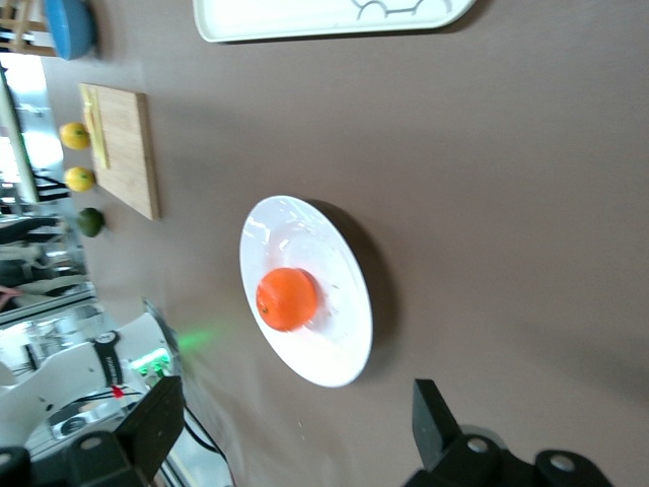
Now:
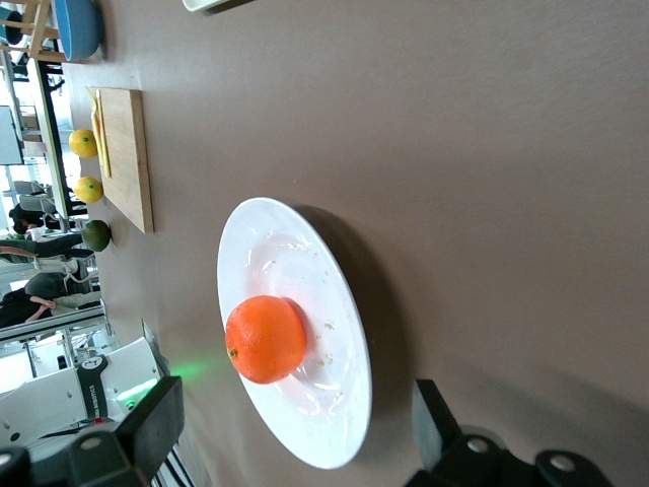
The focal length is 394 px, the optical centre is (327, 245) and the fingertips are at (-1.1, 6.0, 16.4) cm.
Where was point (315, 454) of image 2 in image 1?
[326, 377]
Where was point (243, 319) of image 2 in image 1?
[271, 285]
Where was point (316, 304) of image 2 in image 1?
[325, 272]
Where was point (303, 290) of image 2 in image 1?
[314, 262]
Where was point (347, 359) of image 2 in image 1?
[350, 309]
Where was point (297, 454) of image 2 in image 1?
[311, 379]
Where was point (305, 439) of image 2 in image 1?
[319, 369]
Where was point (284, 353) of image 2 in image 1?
[303, 308]
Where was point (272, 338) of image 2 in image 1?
[294, 298]
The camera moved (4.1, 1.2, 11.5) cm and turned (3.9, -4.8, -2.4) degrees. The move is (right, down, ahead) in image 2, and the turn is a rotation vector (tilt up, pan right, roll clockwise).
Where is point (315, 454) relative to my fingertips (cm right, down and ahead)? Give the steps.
Match in image 1: (326, 377)
Lens distortion: small
Without the rotation = (326, 377) rotated by (-3.9, 4.8, 2.4) degrees = (353, 409)
Shift in y = 409 - 454 = -45 px
Pixels from centre = 409 - 245 = 164 px
Depth = (focal length * move down - pixels from centre * move ahead) / shift = (394 * 1.2 - 164 * 11.5) / (-45) = (472.8 - 1886) / (-45) = -1413.2 / (-45) = 31.4 cm
Right of the camera ~ -0.9 cm
Down from the camera ~ 16.8 cm
From the fingertips = (right, down, depth) - fingertips = (-0.9, 16.8, 31.4) - (-1.1, 6.0, 16.4) = (0.2, 10.8, 15.0) cm
Would the fingertips close on that exact spot? no
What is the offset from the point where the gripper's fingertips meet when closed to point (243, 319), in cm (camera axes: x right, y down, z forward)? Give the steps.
Match in image 1: (271, 285)
Lens distortion: small
Without the rotation = (271, 285) rotated by (-3.9, 4.8, 2.4) degrees = (302, 310)
Shift in x = 302 - 243 = 59 px
Pixels from centre = 302 - 327 = -25 px
Depth = (focal length * move right - pixels from centre * move ahead) / shift = (394 * 4.1 - (-25) * 11.5) / 59 = (1615.4 - (-287.5)) / 59 = 1902.9 / 59 = 32.3 cm
Right of the camera = (x - centre x) * depth / focal length = (243 - 327) * 32.3 / 394 = -6.9 cm
Down from the camera = (y - centre y) * depth / focal length = (319 - 245) * 32.3 / 394 = 6.1 cm
From the fingertips = (right, down, depth) - fingertips = (-6.9, 6.1, 32.3) - (-1.1, 6.0, 16.4) = (-5.8, 0.1, 15.9) cm
Would the fingertips close on that exact spot? no
